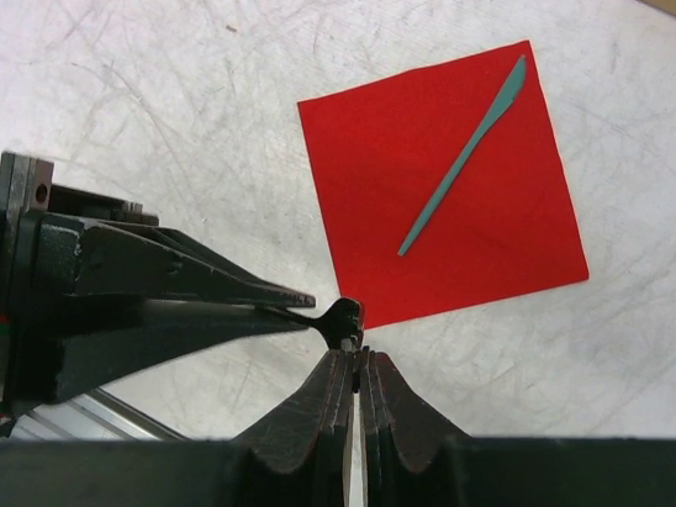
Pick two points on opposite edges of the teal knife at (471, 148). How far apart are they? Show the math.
True size ≈ 18.2 cm
Opposite edges: (405, 253), (526, 64)
Size in pixels = √((526 - 405)² + (253 - 64)²) = 224 px
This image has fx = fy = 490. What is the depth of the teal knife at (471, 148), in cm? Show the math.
Distance from the camera = focal length · true size / size in pixels = 490 · 18.2 / 224 = 39.8 cm
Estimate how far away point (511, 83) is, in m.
0.393
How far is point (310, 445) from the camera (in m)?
0.074
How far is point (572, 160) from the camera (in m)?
0.391
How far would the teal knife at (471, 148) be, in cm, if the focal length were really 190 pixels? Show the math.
Distance from the camera = focal length · true size / size in pixels = 190 · 18.2 / 224 = 15.4 cm
